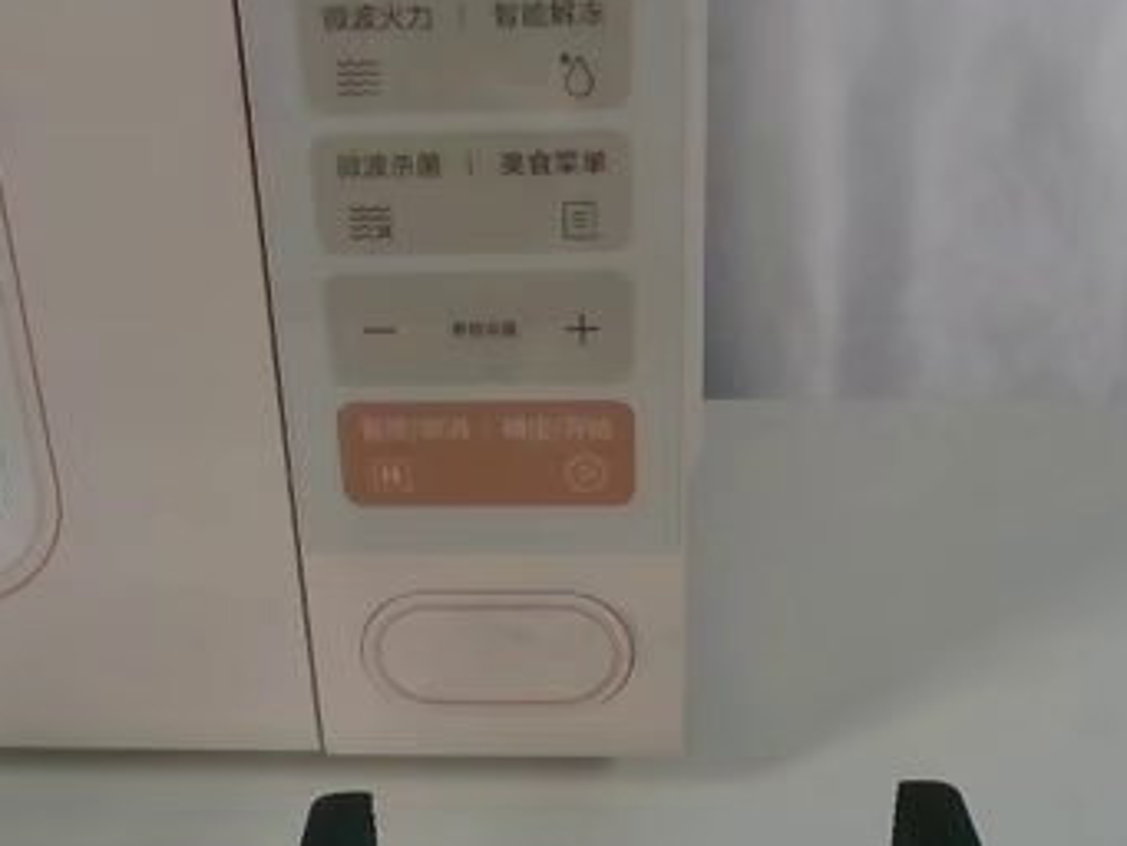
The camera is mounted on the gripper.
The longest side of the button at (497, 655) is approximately 58 mm.
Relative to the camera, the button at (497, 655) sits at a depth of 277 mm.
